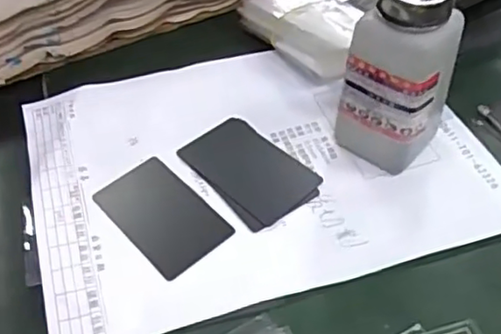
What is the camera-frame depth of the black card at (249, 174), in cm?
41.6
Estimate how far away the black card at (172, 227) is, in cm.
39.6
